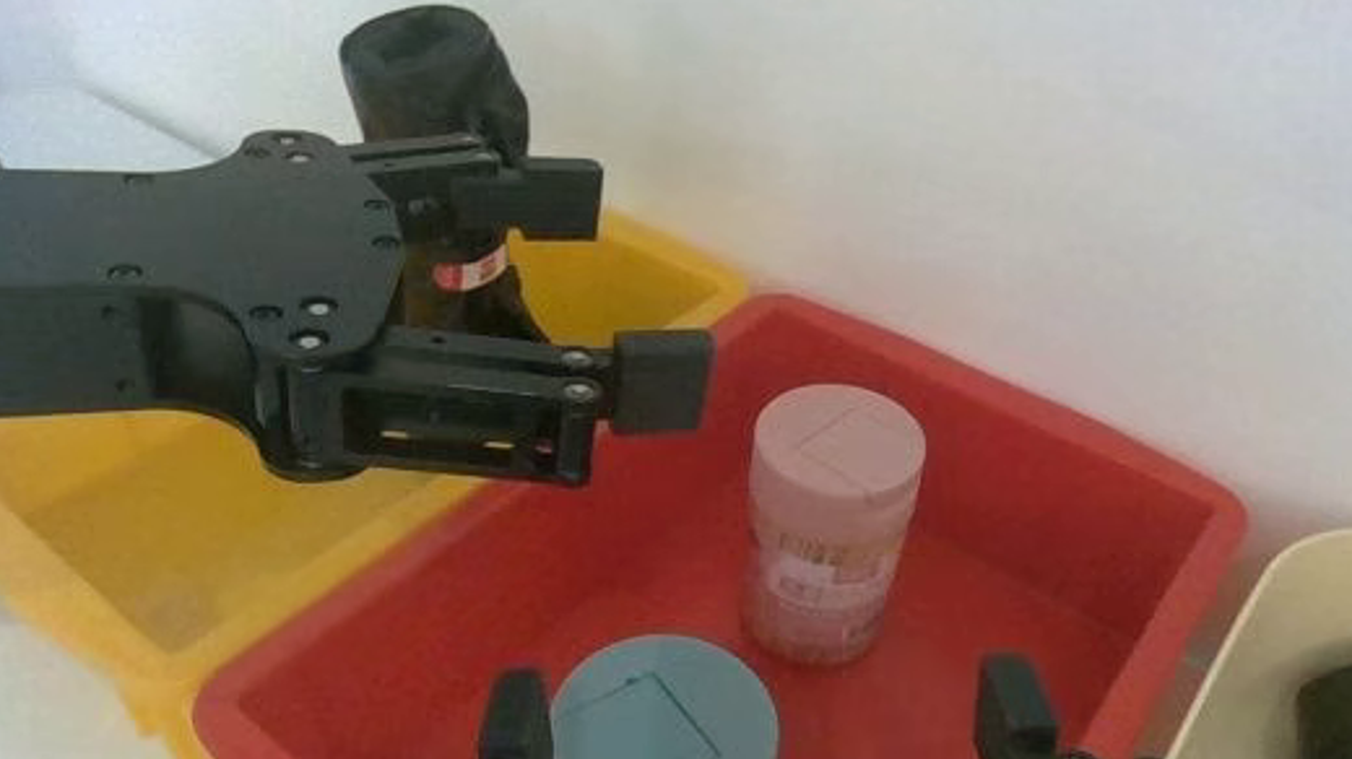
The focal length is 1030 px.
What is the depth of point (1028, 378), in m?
0.349
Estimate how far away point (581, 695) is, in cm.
22.3
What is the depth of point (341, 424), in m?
0.160
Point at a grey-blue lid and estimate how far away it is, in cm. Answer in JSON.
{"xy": [669, 736], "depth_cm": 21.6}
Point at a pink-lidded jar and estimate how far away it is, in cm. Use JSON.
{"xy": [835, 445], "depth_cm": 29.4}
